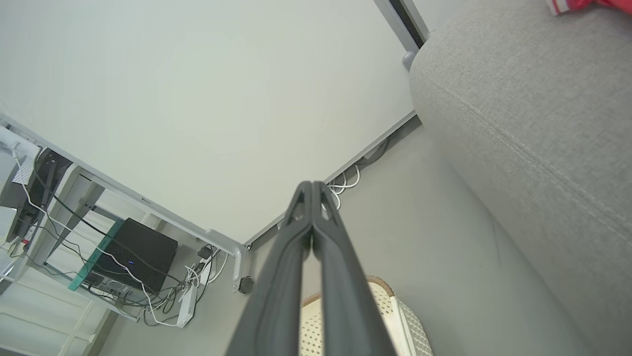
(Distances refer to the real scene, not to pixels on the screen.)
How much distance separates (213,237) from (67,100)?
2.131ft

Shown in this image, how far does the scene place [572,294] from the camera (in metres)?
0.181

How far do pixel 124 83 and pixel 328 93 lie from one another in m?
0.566

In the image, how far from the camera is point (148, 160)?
2.564 feet

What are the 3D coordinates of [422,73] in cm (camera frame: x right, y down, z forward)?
(17.3, -16.2, 38.2)

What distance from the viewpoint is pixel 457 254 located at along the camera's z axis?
1.650 ft

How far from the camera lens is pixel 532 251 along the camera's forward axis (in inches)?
9.28

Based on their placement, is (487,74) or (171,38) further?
(171,38)

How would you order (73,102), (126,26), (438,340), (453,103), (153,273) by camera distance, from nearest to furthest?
(453,103)
(438,340)
(126,26)
(73,102)
(153,273)

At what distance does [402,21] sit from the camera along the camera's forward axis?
24.55 inches

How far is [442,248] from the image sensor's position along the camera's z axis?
53.2cm

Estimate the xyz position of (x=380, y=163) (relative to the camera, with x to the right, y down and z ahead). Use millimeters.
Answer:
(231, -41, 848)

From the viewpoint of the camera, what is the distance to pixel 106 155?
75.6 centimetres

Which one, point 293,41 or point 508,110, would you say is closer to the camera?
point 508,110

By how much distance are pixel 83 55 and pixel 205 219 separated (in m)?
0.631

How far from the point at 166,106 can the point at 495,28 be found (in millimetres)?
766

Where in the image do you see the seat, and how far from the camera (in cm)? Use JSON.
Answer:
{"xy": [518, 123], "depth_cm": 20.5}

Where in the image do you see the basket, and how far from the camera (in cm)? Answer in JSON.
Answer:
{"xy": [403, 317], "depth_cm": 36.2}

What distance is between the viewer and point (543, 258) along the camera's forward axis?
20.7 centimetres
